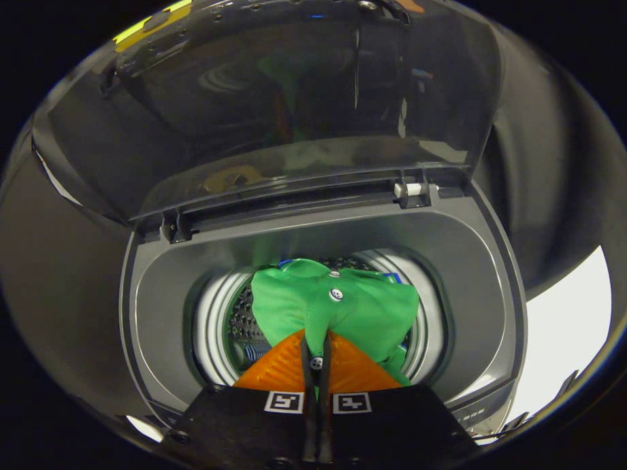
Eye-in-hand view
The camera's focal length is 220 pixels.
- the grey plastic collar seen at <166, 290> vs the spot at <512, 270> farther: the grey plastic collar seen at <166, 290>
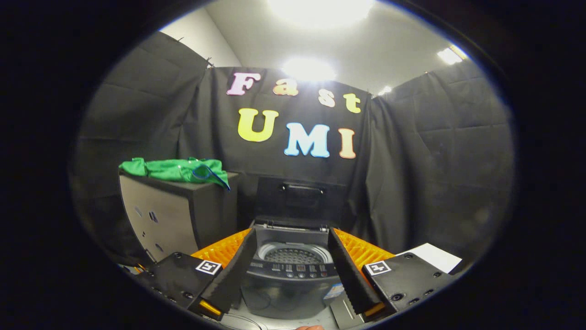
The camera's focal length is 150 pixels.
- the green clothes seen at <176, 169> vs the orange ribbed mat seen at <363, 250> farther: the green clothes
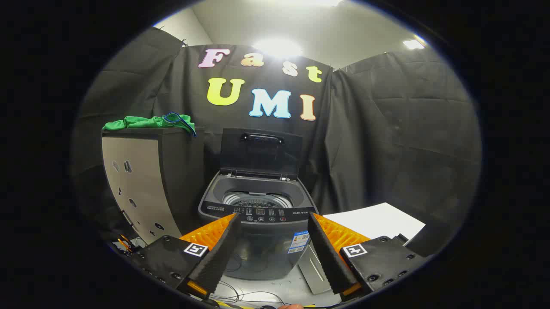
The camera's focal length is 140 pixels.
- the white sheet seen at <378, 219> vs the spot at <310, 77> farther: the spot at <310, 77>
